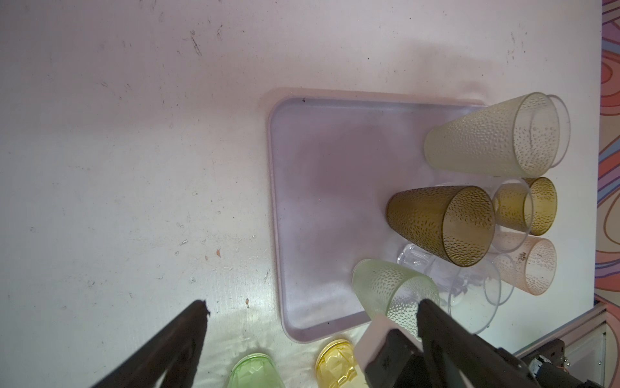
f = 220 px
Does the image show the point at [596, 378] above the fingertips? no
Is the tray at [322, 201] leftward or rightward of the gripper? right
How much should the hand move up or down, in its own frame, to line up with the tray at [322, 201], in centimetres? down 4.2
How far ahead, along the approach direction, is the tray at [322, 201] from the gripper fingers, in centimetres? 16.9
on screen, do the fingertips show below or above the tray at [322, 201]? below
